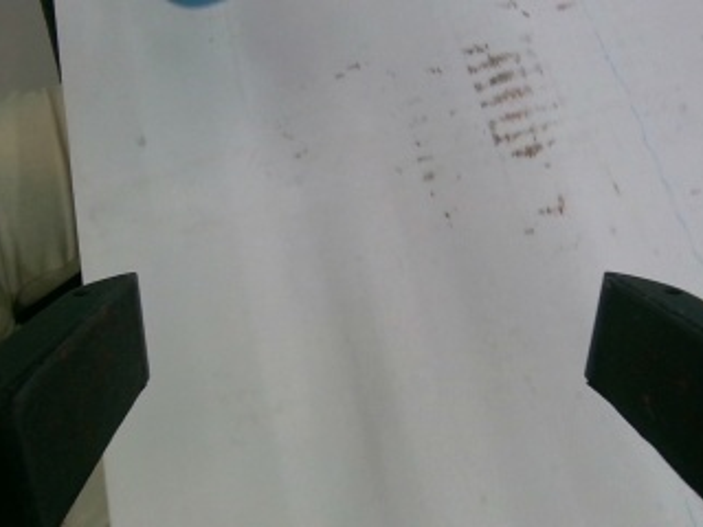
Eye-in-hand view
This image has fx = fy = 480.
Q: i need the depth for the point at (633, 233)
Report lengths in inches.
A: 10 in.
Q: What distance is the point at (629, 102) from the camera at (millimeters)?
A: 263 mm, roughly.
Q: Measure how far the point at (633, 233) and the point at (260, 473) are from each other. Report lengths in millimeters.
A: 215 mm
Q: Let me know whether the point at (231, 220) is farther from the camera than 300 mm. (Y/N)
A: N
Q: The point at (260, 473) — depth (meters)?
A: It's about 0.22 m away.
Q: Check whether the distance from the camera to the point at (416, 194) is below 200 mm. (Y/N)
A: N
